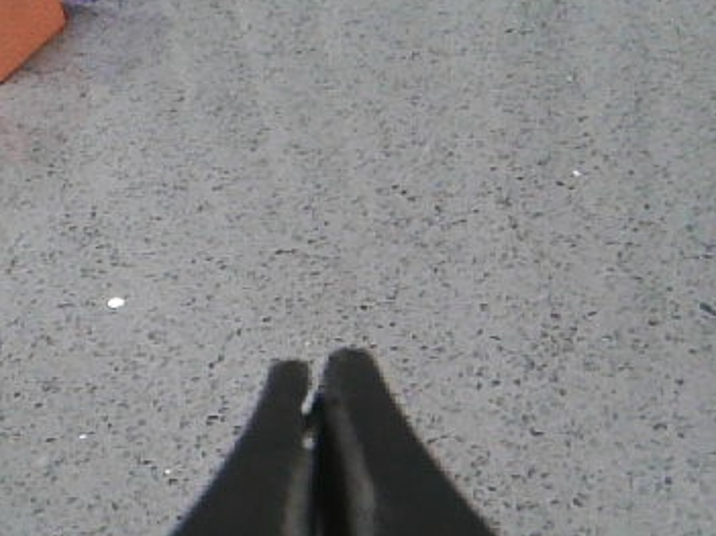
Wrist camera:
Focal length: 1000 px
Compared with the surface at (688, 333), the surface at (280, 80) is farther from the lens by 5.1 in.
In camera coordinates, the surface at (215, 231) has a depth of 15.9 in.
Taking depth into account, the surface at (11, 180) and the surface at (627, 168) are 10.4 in apart.
